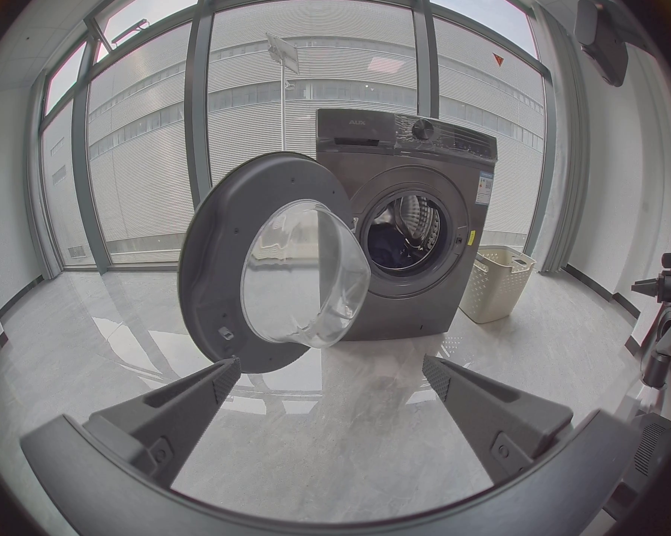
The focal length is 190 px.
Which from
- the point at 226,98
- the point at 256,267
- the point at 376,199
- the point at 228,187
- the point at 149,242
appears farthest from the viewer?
the point at 149,242

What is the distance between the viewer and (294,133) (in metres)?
1.05

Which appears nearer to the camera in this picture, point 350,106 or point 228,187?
point 228,187

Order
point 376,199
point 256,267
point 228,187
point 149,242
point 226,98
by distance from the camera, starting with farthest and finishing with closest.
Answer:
point 149,242 > point 226,98 > point 376,199 > point 256,267 > point 228,187

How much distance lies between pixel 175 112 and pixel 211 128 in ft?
1.04

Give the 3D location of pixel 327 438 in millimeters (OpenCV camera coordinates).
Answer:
(-18, 499, 458)

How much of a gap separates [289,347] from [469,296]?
3.133 feet

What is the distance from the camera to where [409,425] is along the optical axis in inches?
19.18

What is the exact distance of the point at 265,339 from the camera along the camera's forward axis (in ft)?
1.09

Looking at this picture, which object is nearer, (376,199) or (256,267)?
(256,267)

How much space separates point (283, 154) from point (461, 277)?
28.61 inches

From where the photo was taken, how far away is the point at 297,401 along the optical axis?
560mm

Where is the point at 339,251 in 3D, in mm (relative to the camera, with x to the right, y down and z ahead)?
(10, -35, 417)

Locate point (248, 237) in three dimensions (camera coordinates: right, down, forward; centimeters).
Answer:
(-12.0, -4.2, 25.3)

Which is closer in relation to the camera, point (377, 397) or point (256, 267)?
point (256, 267)

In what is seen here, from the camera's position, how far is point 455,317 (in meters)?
0.93

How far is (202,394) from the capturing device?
61mm

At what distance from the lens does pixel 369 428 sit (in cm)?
48.7

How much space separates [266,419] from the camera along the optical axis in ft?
1.62

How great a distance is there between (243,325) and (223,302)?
56 mm

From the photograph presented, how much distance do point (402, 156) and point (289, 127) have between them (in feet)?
3.03

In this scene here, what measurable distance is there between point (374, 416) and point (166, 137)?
1938 millimetres

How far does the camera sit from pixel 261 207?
0.26 m
